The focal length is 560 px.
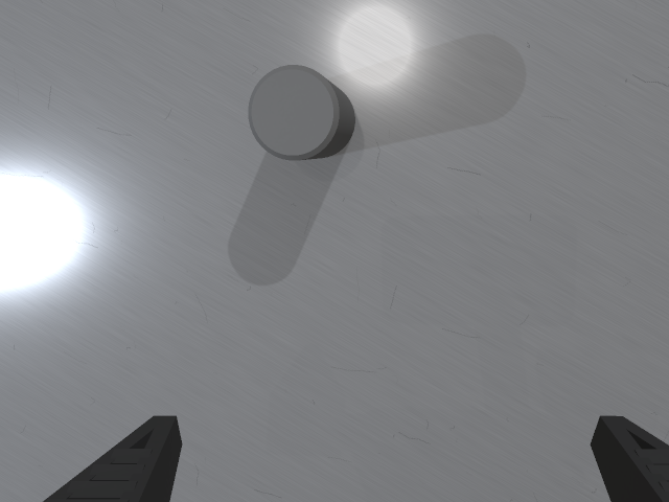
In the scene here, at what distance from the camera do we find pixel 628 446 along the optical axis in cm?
9.7

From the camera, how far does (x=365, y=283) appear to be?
0.689ft

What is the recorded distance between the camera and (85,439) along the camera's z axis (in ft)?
0.786

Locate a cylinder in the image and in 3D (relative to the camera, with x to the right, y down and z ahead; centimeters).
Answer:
(300, 114), at (-1.0, -3.8, 15.8)

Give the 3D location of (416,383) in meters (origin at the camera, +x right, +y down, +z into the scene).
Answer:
(0.031, 0.051, 0.214)

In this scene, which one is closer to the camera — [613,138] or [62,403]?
[613,138]

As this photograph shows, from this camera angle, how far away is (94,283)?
22.6 centimetres

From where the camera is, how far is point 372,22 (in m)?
0.193

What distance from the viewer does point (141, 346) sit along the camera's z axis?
228 mm

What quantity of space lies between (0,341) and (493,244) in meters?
0.206

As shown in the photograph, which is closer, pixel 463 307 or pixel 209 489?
pixel 463 307

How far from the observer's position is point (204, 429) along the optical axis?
0.756 feet

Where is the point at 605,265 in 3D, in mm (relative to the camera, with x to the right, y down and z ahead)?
(95, 5, 196)

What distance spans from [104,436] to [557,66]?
22.8cm

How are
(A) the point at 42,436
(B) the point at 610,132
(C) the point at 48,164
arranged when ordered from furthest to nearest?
(A) the point at 42,436
(C) the point at 48,164
(B) the point at 610,132

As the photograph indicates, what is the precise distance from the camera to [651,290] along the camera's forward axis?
0.196 metres

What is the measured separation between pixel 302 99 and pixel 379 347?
0.331 feet
